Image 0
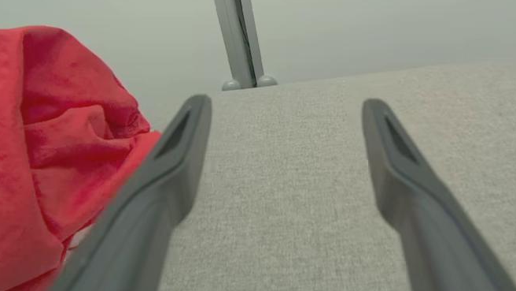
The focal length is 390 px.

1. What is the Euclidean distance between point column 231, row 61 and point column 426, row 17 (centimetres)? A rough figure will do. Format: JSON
{"estimate_cm": 36}
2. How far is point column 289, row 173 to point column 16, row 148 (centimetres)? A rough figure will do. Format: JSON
{"estimate_cm": 17}
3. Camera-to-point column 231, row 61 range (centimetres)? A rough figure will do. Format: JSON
{"estimate_cm": 72}
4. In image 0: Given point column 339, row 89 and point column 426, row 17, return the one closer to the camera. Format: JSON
{"estimate": "point column 339, row 89"}
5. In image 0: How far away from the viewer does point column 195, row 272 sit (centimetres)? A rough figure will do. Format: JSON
{"estimate_cm": 24}
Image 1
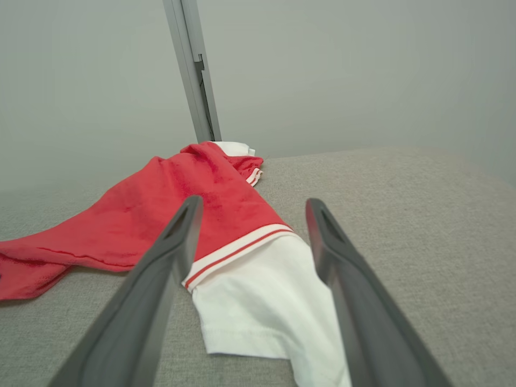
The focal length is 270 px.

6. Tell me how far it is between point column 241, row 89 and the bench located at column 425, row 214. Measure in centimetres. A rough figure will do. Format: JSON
{"estimate_cm": 49}
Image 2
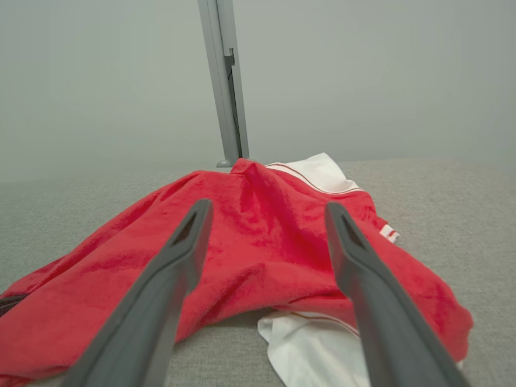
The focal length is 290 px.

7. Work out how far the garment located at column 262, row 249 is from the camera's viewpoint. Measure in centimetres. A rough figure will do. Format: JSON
{"estimate_cm": 25}
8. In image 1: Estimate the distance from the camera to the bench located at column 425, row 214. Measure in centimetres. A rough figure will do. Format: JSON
{"estimate_cm": 26}
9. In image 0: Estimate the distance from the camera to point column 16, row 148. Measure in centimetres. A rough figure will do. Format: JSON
{"estimate_cm": 19}
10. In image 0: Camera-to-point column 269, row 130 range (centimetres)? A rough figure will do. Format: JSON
{"estimate_cm": 35}
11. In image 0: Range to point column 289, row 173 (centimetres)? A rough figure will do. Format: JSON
{"estimate_cm": 29}
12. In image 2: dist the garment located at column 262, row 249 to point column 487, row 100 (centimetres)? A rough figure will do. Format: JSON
{"estimate_cm": 64}
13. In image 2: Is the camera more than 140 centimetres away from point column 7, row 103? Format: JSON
{"estimate": false}
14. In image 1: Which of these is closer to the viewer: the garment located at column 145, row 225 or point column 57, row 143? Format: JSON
{"estimate": "garment located at column 145, row 225"}
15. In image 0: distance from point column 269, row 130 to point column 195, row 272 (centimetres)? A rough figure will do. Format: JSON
{"estimate_cm": 15}
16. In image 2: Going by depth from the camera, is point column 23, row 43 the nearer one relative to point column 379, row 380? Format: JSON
{"estimate": false}
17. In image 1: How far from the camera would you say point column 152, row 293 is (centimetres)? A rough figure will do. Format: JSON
{"estimate_cm": 7}
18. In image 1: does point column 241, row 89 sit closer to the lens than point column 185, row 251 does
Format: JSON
{"estimate": false}
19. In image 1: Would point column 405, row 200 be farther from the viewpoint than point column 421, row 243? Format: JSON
{"estimate": true}
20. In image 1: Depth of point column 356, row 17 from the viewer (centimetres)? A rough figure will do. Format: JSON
{"estimate_cm": 53}
